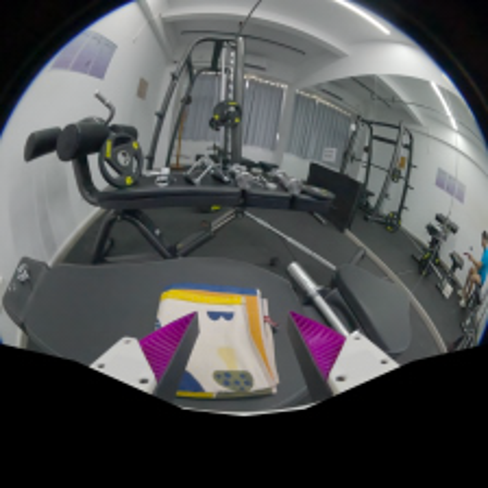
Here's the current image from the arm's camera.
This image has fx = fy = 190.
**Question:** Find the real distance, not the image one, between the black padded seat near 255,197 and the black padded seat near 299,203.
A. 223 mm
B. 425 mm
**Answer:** A. 223 mm

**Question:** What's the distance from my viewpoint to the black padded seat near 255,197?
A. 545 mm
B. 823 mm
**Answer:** B. 823 mm

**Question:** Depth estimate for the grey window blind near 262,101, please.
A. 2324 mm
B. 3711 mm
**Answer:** B. 3711 mm

